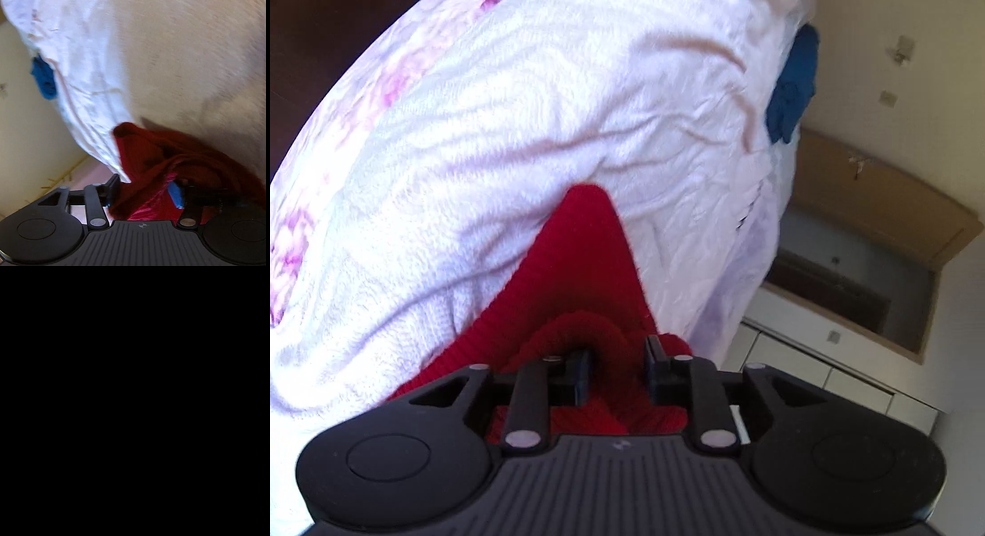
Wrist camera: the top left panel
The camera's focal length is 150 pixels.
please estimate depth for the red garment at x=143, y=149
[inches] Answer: 5.8 inches
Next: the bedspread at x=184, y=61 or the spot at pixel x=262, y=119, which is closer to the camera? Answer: the spot at pixel x=262, y=119
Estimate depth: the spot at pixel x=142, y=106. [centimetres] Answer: 19.0 centimetres
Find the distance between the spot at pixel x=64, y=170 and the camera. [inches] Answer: 66.5 inches
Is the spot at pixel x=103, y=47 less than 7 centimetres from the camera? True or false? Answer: false
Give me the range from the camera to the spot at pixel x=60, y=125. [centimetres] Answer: 157.5 centimetres
